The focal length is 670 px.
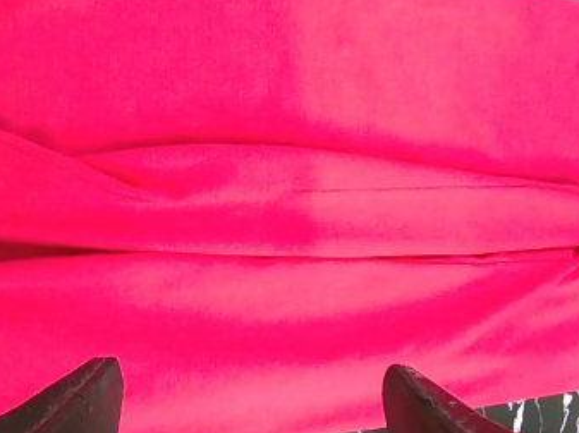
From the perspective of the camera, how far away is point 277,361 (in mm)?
287

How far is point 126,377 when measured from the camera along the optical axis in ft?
0.830

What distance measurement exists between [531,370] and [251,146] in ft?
0.687

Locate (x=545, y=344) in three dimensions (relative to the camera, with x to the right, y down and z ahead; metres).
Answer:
(0.139, 0.070, 0.364)

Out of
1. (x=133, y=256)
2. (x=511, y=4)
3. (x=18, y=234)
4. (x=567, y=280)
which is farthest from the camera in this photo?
(x=567, y=280)

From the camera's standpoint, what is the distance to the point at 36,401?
0.353ft

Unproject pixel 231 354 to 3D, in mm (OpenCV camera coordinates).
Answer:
(-25, 58, 276)

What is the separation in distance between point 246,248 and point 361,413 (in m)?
0.104

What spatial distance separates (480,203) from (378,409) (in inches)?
4.31

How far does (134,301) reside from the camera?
254 mm

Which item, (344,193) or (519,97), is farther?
(519,97)

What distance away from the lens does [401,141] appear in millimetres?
308

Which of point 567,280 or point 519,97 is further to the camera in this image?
point 567,280

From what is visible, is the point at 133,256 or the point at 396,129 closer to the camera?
the point at 133,256

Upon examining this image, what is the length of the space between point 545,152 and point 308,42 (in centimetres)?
14.6

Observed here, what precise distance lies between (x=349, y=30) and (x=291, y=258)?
98mm

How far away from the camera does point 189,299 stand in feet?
0.869

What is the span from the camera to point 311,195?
0.927ft

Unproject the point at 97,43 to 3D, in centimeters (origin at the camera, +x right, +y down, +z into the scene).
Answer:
(-6.8, -6.0, 23.9)

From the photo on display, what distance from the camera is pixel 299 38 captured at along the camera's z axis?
0.911 ft

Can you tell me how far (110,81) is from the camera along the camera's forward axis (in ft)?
0.796

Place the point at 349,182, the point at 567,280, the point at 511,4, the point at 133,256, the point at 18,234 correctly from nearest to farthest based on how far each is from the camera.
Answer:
the point at 18,234 → the point at 133,256 → the point at 349,182 → the point at 511,4 → the point at 567,280

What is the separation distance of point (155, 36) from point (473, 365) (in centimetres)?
22.2
